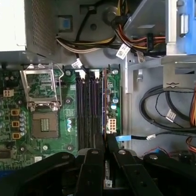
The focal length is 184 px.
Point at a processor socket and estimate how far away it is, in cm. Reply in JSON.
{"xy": [42, 125], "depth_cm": 28.6}
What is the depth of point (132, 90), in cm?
28.7
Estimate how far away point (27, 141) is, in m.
0.289
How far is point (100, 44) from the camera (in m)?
0.275
